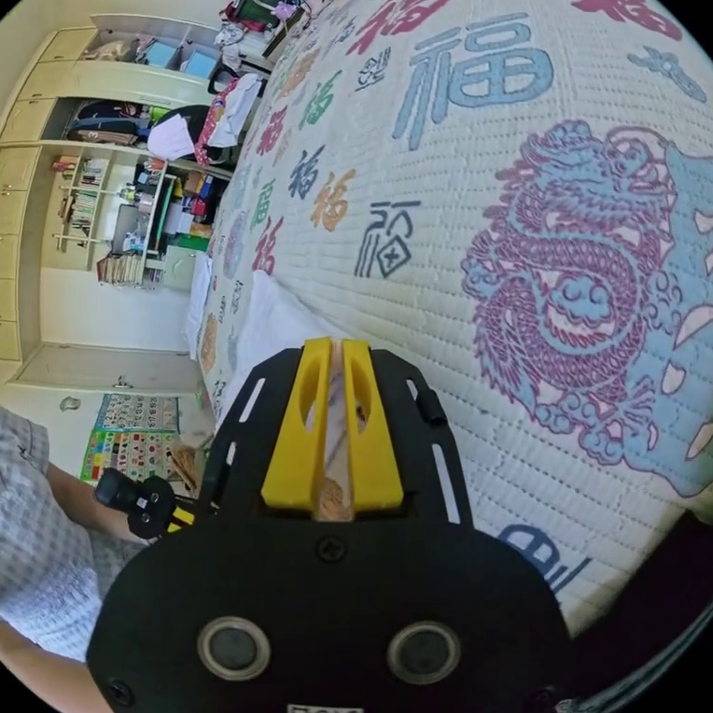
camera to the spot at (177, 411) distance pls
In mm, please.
1779

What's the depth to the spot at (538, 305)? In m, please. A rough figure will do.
0.10

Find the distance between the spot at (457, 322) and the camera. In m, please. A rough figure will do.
0.13

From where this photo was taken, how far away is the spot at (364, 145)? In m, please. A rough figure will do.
0.19

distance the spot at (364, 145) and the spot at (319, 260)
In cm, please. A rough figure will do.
12

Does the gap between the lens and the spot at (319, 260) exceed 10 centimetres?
Yes.

